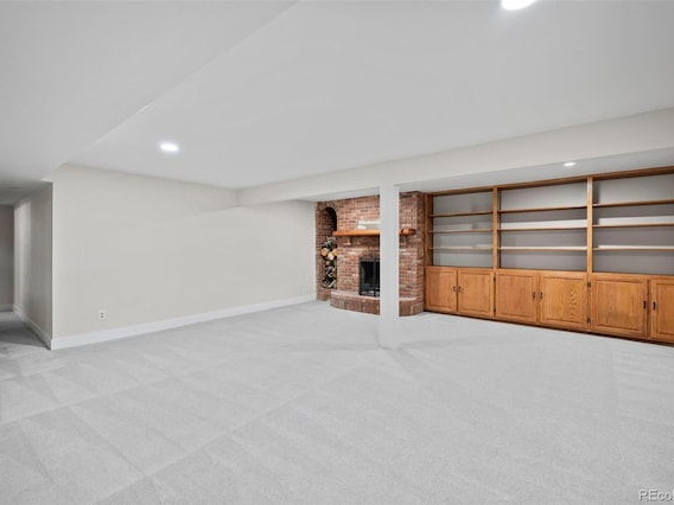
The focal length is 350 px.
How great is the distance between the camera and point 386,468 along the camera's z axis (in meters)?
2.05

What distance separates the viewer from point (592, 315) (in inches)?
197

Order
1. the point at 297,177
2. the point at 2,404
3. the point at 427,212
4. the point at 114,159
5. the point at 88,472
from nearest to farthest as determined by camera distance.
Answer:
1. the point at 88,472
2. the point at 2,404
3. the point at 114,159
4. the point at 297,177
5. the point at 427,212

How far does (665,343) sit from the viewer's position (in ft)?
14.9

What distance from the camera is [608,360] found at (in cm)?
388

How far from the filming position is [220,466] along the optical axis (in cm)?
207

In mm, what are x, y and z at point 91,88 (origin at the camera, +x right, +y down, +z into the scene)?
(-1392, -934, 1961)

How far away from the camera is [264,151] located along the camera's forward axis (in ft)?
13.1

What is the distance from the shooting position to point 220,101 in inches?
104

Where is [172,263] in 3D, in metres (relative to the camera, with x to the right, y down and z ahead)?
(-2.65, 0.18, 5.57)

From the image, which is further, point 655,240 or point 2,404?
point 655,240

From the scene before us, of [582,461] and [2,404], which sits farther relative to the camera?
[2,404]

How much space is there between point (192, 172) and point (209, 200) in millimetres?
1091

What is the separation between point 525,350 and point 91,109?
4916mm

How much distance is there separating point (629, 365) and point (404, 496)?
337 centimetres

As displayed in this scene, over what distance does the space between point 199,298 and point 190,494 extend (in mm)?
4436

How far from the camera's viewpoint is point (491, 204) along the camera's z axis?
243 inches

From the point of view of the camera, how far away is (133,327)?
16.7ft

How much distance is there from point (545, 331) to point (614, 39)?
437 centimetres

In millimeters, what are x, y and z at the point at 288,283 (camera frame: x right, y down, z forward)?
(-1057, 688, 7598)

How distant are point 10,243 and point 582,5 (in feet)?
32.6

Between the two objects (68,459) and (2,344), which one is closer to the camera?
(68,459)

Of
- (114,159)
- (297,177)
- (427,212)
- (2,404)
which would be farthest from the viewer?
(427,212)
